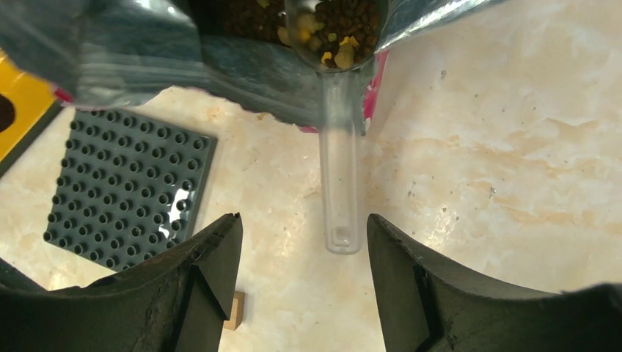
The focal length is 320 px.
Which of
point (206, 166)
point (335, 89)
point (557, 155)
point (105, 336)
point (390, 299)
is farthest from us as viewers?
point (206, 166)

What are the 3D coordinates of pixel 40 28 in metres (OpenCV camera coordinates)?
(-0.100, -0.055, 0.115)

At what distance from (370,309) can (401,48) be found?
0.184 m

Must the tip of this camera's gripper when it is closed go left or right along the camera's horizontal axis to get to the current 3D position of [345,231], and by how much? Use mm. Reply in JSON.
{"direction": "right", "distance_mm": 26}

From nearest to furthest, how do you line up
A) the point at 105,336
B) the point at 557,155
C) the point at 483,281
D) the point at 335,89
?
the point at 105,336 < the point at 483,281 < the point at 335,89 < the point at 557,155

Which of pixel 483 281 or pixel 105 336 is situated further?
pixel 483 281

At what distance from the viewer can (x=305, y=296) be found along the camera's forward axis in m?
0.233

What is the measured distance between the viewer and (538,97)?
20.1 cm

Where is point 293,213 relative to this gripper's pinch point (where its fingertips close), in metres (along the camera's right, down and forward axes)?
(-0.009, 0.005, 0.085)

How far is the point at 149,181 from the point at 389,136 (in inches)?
7.28

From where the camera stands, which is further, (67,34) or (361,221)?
(361,221)

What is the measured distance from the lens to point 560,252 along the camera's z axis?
199 millimetres

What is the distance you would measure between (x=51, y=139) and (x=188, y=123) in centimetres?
13.6

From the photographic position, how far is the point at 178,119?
252mm

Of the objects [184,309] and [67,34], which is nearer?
[184,309]

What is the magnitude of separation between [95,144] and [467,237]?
292mm

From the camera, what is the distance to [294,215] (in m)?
0.234

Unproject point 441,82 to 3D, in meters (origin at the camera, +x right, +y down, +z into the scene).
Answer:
(0.088, -0.064, 0.212)

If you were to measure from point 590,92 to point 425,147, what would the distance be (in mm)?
104

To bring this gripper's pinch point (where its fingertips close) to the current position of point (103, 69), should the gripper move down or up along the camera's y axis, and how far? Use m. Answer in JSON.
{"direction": "up", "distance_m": 0.065}

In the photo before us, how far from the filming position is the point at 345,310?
0.746 feet

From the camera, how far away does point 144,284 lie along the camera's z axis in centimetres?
7.0

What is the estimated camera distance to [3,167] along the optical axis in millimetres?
286

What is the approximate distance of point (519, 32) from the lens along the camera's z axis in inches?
7.97

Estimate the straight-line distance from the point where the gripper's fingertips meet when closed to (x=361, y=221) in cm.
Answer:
8.6

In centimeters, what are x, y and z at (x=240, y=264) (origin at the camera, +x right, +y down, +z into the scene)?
(-5.4, 6.6, 24.3)

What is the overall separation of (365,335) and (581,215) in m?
0.160
